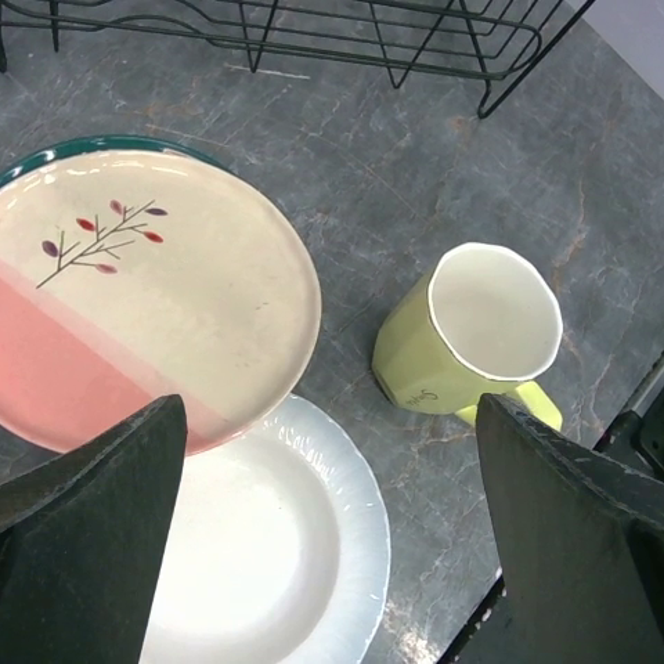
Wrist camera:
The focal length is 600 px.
Operator: Considering only the vertical axis of the image, is the white plate at <270, 595> down or up from the pink-cream teal-rimmed plate at <127, 291>?
Robot: down
Operator: If the yellow-green mug moves right, does it get farther from the gripper? Write 1 for yes and 0 for no.
Robot: 1
Operator: If the robot picked up the white plate at <270, 595>, which way would it have to carry it in the image to reach the yellow-green mug, down or up?
Robot: up
Operator: The pink-cream teal-rimmed plate at <127, 291> is fixed in place; which horizontal direction should the white plate at <270, 595> be shifted to reach it?
Robot: left
